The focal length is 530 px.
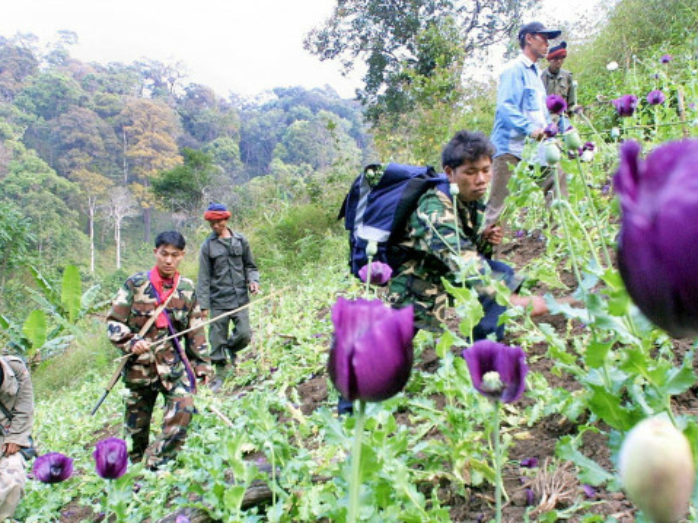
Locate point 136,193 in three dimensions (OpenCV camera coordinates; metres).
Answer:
(-14.55, -4.71, 37.54)

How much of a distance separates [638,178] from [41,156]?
46.5 meters

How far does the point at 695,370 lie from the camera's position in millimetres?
1751

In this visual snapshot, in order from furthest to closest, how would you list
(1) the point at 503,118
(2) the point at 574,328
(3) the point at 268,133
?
1. (3) the point at 268,133
2. (1) the point at 503,118
3. (2) the point at 574,328

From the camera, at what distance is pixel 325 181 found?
37.7ft

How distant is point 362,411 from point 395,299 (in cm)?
197

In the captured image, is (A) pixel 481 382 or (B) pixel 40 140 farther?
(B) pixel 40 140

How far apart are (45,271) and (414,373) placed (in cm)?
2080

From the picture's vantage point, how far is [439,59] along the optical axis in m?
10.8

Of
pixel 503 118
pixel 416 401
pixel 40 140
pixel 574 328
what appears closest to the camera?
pixel 416 401

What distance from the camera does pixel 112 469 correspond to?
64.4 inches

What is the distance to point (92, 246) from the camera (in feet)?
106

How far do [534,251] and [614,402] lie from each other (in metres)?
3.63

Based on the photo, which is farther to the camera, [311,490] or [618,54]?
[618,54]

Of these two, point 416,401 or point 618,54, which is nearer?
point 416,401

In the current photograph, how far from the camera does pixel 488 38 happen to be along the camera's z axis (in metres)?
15.7

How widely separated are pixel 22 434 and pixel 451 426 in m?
3.31

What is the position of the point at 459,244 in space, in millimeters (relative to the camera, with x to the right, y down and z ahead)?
(414, -65, 1963)

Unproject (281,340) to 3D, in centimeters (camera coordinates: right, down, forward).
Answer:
(-66, 78, 532)

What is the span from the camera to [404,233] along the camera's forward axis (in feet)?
7.92

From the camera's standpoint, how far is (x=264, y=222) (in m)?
11.8

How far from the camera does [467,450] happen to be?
159cm

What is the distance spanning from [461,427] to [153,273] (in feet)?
8.67
